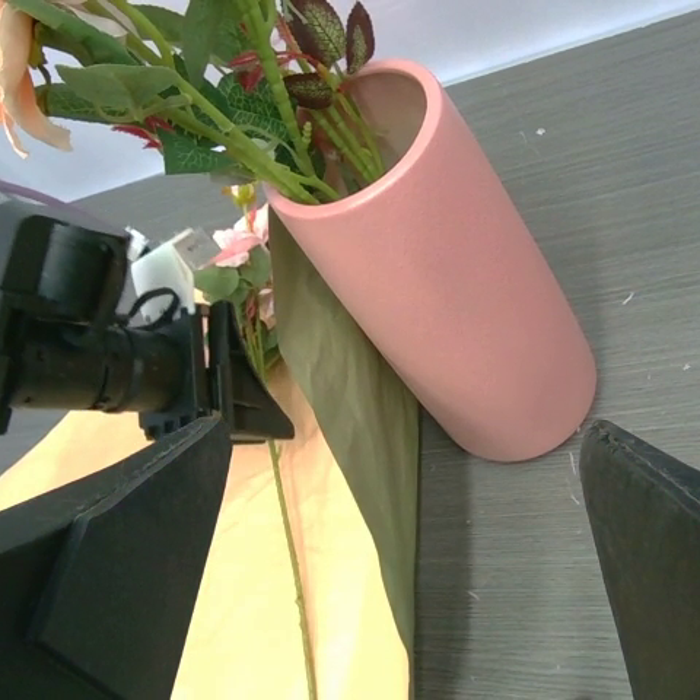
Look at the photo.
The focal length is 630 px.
Operator: How far are the fingers' ends from the vase at x=422, y=248?
Robot: 13.7 cm
